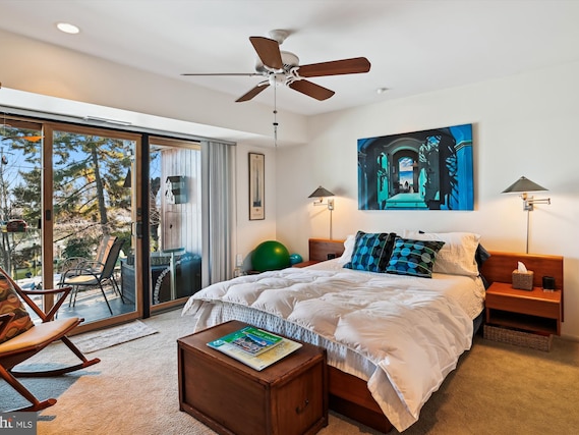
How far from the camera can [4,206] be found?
310 cm

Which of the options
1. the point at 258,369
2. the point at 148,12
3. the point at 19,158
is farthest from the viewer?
the point at 19,158

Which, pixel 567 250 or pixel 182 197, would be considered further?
pixel 182 197

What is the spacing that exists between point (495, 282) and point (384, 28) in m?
2.62

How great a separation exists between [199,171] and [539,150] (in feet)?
12.5

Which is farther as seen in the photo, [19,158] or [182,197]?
[182,197]

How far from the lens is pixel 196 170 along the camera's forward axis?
4533 mm

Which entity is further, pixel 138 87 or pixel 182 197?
pixel 182 197

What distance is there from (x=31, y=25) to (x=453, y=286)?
3743 millimetres

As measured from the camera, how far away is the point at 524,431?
193 cm

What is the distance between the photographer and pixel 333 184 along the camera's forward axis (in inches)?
188

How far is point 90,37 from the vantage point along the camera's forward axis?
2.57m

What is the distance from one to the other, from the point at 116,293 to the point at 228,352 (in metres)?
2.56

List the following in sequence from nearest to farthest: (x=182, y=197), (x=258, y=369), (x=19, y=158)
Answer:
1. (x=258, y=369)
2. (x=19, y=158)
3. (x=182, y=197)

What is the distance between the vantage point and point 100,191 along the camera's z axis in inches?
146

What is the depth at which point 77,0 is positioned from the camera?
2.11 m

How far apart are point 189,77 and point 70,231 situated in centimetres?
198

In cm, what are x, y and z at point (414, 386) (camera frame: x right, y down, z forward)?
(62, 84, 170)

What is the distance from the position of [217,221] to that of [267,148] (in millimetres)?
1453

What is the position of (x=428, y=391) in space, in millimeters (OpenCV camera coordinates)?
(751, 936, 1832)

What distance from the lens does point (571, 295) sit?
3183mm

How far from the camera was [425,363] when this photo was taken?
1858 millimetres

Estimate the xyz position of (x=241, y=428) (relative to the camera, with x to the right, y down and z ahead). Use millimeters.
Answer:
(-254, 1119, 1818)
